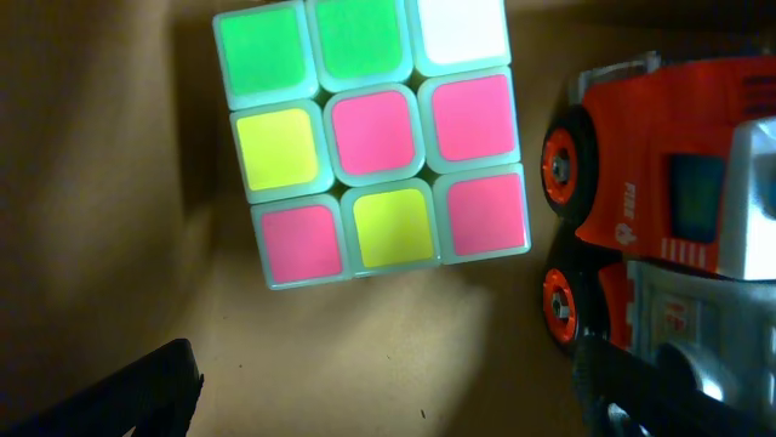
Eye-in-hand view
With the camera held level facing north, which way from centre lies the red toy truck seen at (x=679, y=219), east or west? east
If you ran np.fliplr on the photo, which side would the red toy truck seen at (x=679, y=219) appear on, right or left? left
